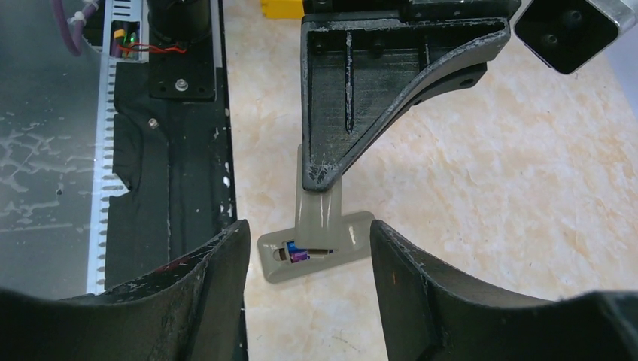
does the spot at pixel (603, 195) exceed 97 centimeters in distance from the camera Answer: no
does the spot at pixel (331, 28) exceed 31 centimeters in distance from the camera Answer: no
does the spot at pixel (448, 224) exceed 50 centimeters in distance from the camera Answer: no
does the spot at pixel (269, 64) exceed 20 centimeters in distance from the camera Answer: yes
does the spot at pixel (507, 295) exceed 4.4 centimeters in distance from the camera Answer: yes
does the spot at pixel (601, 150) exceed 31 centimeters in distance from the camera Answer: yes
